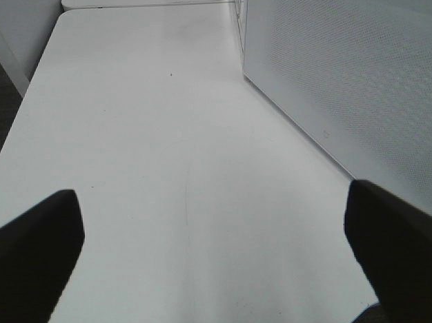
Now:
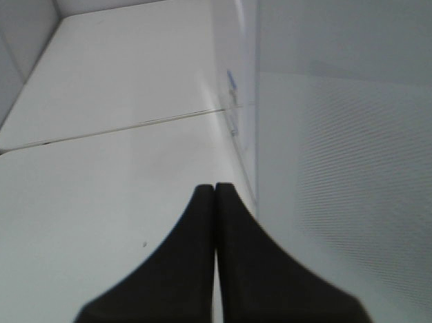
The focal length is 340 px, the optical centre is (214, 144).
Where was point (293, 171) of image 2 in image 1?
[265, 28]
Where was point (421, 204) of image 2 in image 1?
[315, 37]
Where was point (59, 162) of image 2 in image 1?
[111, 22]
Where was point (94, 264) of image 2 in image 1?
[137, 81]
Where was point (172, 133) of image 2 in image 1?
[194, 13]
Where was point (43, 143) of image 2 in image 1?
[97, 7]
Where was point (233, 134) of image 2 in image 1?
[238, 17]
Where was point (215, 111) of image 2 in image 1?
[228, 2]
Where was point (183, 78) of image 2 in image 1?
out of view
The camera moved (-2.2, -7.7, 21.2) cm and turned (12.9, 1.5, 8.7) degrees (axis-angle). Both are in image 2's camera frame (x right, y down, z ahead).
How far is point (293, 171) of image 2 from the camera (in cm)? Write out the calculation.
In image 1: (265, 28)
Lens distortion: small
Without the rotation = (265, 28) rotated by (-12.9, -1.5, -8.7) degrees = (242, 103)
Disparity in y = 103 - 171 = -68 px
Pixels from centre = 103 - 144 = -41 px
Depth = (focal length · move down - pixels from centre · move ahead) / disparity = (340 · (-7.7) - (-41) · 21.2) / (-68) = (-2618 - (-869.2)) / (-68) = -1748.8 / (-68) = 25.7 cm
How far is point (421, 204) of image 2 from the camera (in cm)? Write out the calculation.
In image 1: (315, 37)
Lens distortion: small
Without the rotation = (315, 37) rotated by (-12.9, -1.5, -8.7) degrees = (290, 105)
Disparity in x = 290 - 421 = -131 px
Pixels from centre = 290 - 214 = 76 px
Depth = (focal length · move right - pixels from centre · move ahead) / disparity = (340 · (-2.2) - 76 · 21.2) / (-131) = (-748 - 1611.2) / (-131) = -2359.2 / (-131) = 18.0 cm
